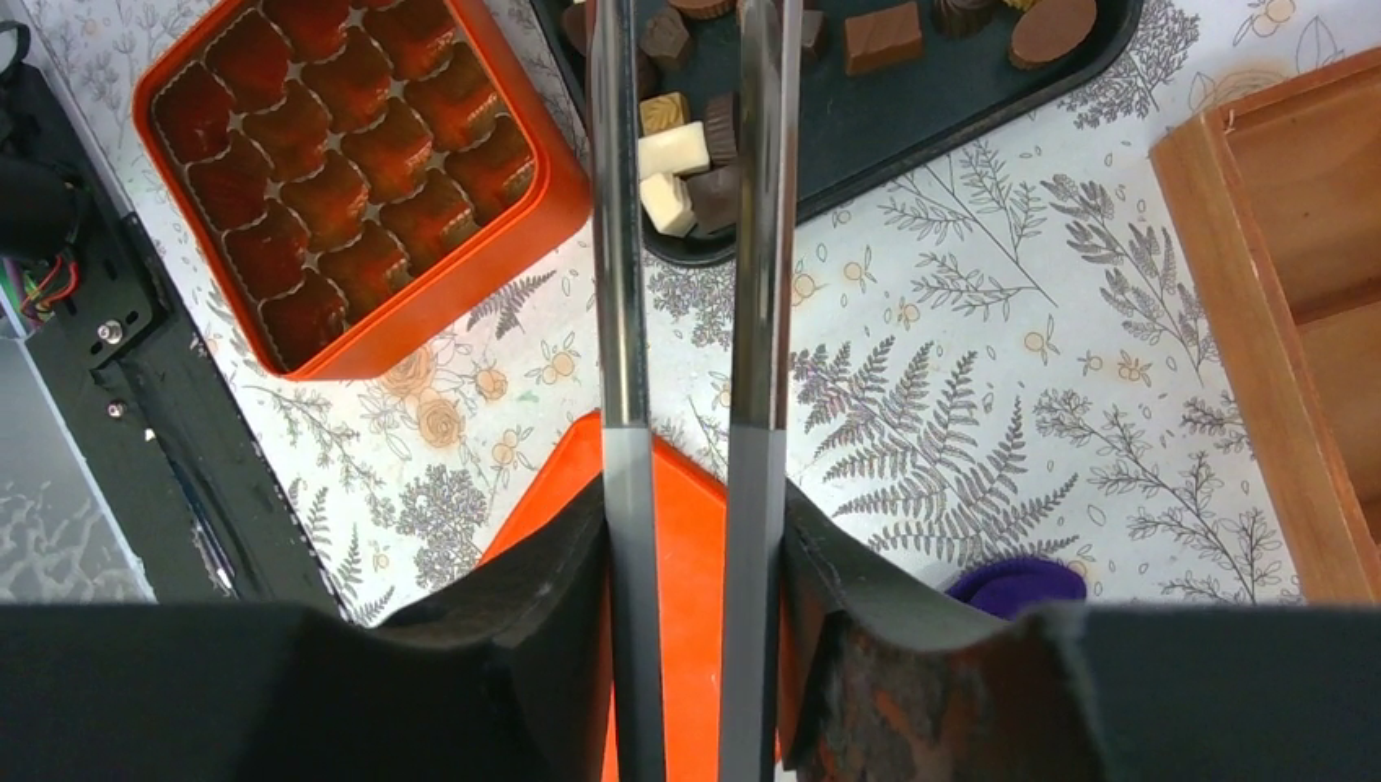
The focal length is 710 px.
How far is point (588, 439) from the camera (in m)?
0.362
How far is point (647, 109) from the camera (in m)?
0.342
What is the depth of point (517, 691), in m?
0.065
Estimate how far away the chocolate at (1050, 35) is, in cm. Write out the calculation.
True size ≈ 3.0 cm
Opposite edges: (1013, 35), (1087, 35)
Size in pixels = 1087 - 1013 = 74 px
Depth = focal length · true size / size in pixels = 710 · 3.0 / 74 = 28.8 cm
